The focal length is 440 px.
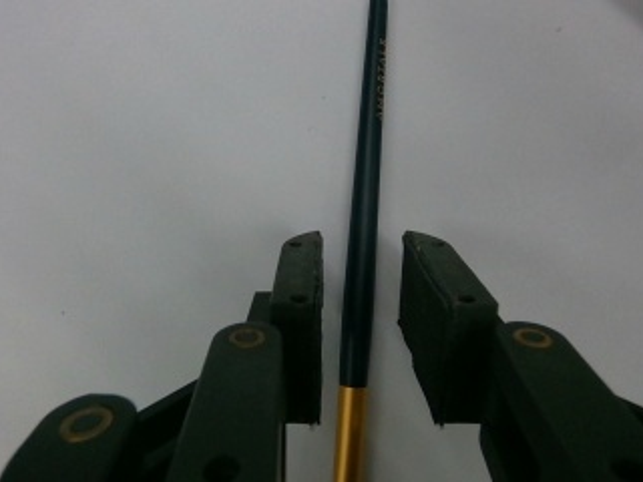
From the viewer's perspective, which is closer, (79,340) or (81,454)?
(81,454)

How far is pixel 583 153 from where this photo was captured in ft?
0.396

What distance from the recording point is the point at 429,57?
12.4 cm

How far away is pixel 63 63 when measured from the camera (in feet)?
0.416

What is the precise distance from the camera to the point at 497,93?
12.3cm

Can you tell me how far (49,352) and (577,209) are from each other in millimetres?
151

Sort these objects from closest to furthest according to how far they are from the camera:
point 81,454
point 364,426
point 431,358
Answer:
point 81,454, point 431,358, point 364,426

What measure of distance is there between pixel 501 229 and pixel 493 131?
28 millimetres

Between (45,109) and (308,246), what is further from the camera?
(45,109)

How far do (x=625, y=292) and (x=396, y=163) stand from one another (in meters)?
0.071

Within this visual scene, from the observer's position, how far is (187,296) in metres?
0.121

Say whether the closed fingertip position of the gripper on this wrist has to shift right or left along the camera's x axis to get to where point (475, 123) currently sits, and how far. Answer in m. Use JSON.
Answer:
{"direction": "right", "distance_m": 0.034}

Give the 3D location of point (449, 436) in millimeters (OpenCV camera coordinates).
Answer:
(34, 52, 116)

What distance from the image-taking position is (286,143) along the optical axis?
0.404 feet

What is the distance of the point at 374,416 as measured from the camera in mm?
117

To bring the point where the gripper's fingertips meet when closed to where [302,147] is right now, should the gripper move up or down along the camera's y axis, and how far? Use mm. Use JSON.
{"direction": "up", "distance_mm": 33}

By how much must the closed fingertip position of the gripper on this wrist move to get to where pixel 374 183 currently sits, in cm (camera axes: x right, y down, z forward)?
(0.5, -2.2, 0.8)

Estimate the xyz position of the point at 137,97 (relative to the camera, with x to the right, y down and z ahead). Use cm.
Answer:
(-5.3, -4.1, 12.5)

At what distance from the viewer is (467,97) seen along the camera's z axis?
0.123 meters

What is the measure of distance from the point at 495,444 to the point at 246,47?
0.381 ft

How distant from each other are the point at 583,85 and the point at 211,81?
0.346ft

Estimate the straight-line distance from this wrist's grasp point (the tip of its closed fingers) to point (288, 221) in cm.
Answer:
2.4

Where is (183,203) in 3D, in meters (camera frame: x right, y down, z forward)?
(-0.039, -0.010, 0.123)

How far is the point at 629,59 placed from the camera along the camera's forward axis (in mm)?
122

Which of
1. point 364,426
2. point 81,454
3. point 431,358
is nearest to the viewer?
point 81,454

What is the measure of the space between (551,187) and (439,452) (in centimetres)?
7.9

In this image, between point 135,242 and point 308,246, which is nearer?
point 308,246
